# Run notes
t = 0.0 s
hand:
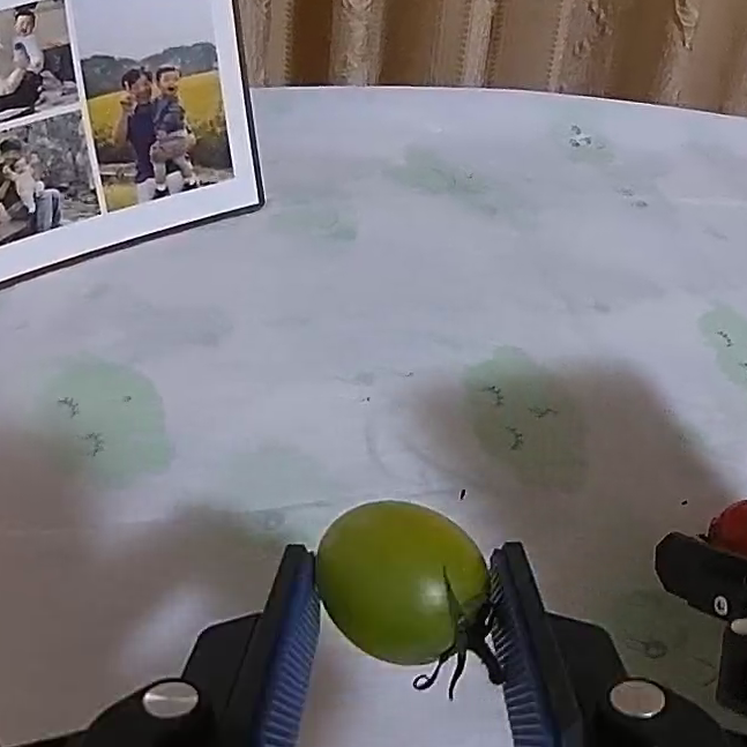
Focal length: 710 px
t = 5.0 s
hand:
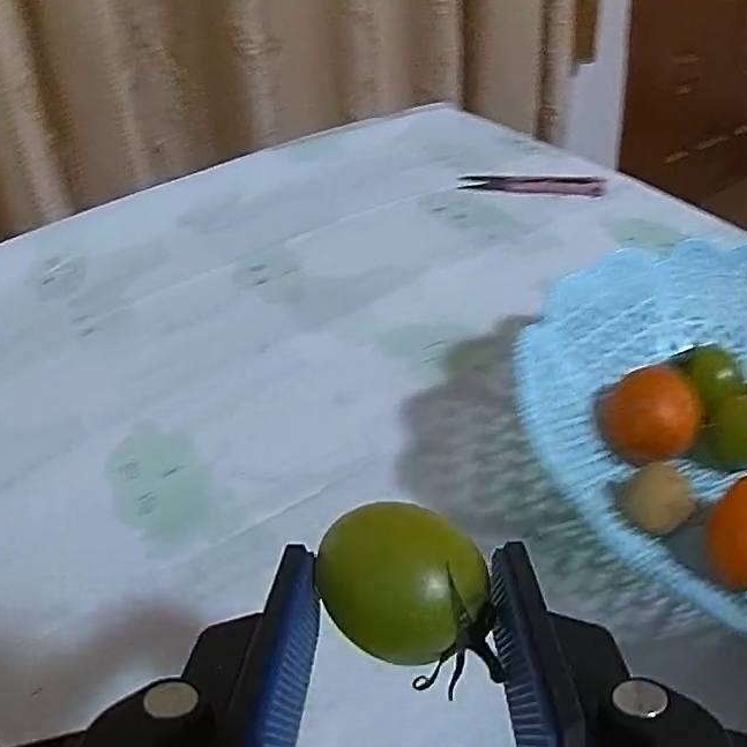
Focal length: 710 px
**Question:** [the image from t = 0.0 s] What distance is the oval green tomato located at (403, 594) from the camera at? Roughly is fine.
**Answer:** Roughly 0.11 meters

